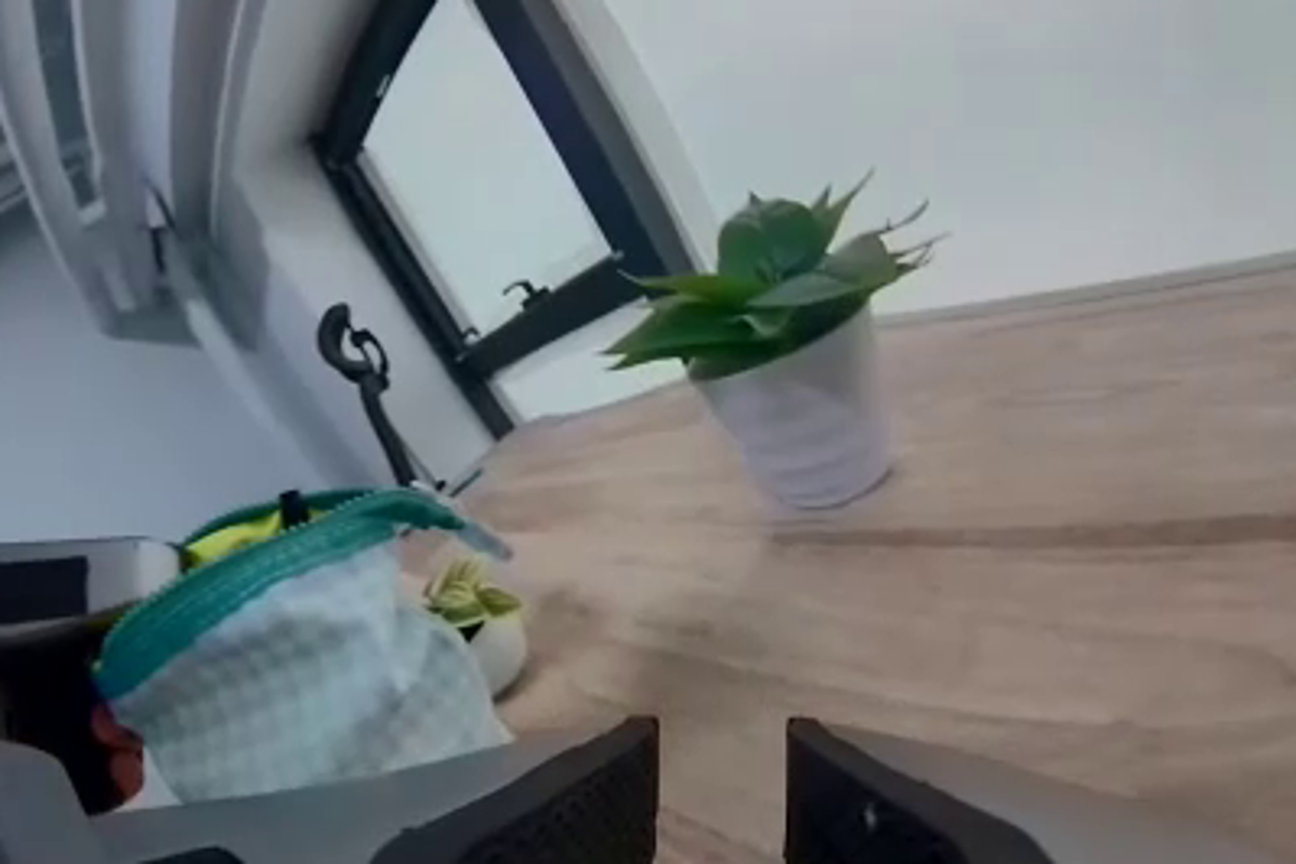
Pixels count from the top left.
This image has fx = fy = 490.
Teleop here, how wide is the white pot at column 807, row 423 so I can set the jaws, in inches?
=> 3.0 inches
